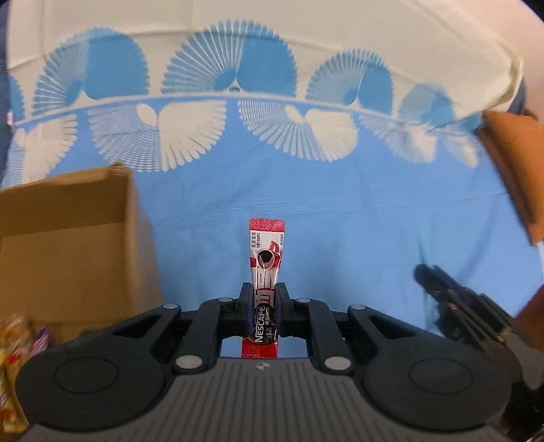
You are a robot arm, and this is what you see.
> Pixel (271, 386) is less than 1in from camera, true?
no
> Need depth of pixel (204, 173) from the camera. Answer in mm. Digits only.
399
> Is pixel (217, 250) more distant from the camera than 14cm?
yes
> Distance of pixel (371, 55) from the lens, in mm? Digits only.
467
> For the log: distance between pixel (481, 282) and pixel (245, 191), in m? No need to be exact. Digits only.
0.53
